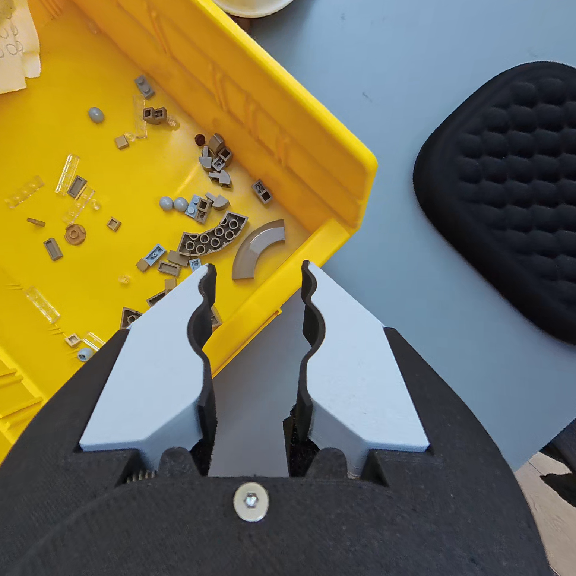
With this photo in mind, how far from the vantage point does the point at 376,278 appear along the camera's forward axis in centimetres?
22.0

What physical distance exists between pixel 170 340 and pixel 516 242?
8.51 inches

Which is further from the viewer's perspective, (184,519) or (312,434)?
(312,434)

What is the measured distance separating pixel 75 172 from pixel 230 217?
0.125 m

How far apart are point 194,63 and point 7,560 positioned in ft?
0.646

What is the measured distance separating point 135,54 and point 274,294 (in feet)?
0.665

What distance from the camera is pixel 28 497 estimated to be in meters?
0.050

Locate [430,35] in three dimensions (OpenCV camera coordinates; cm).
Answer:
(9.9, -17.8, 22.6)

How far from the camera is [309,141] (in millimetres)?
134

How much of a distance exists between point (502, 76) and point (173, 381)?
26.9cm

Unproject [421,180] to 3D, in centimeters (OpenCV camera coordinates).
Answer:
(8.9, -7.2, 21.4)

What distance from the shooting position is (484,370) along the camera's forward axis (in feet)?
0.717

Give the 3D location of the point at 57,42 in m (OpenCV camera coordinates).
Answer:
(-0.177, -0.188, 0.218)

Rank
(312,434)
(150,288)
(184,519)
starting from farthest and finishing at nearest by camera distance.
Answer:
1. (150,288)
2. (312,434)
3. (184,519)

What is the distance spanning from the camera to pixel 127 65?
218mm

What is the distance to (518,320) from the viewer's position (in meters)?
0.220

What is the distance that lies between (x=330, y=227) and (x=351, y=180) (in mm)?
38

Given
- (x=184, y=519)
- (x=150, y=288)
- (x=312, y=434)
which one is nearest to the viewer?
(x=184, y=519)

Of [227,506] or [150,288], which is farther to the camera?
[150,288]

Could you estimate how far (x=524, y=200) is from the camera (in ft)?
0.675

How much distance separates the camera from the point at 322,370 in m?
0.080

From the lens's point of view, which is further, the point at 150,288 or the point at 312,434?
the point at 150,288

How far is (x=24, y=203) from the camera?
213 mm
